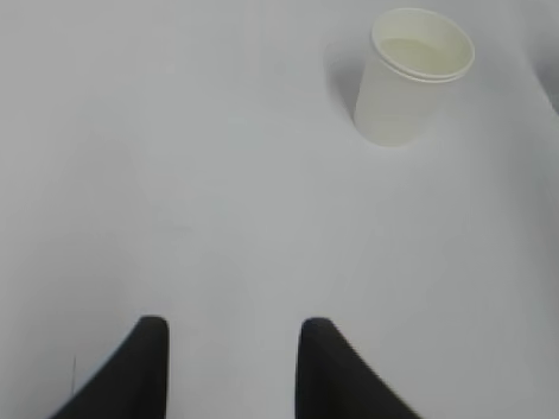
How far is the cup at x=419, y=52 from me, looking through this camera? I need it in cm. Depth: 44.9 cm.
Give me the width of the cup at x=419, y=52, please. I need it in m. 0.060 m, roughly.
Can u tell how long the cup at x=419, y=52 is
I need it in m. I make the cup at x=419, y=52 about 0.100 m.
